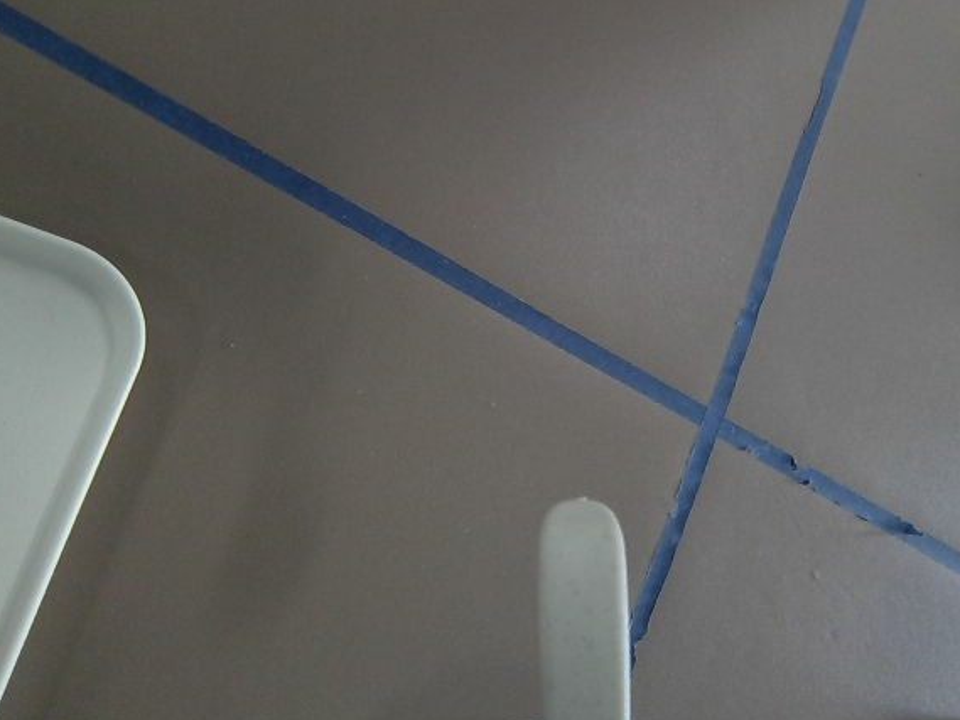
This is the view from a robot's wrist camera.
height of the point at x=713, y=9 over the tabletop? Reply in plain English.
Its height is 0.000 metres.

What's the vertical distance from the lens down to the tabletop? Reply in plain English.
It's 0.300 metres up.

